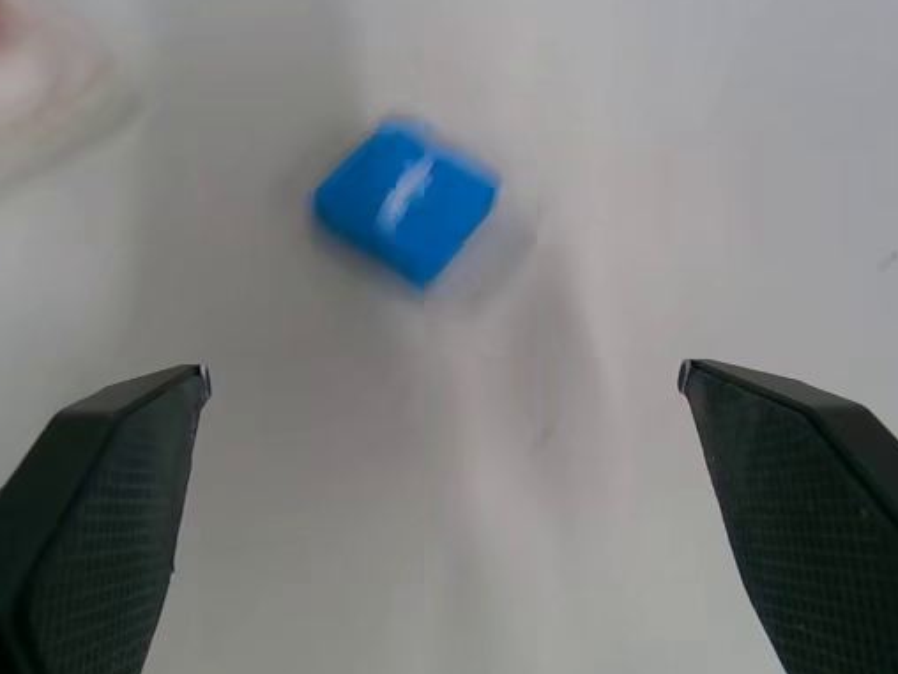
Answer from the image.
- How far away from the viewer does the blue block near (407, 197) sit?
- 15.5 cm
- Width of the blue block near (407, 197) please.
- 3.2 cm
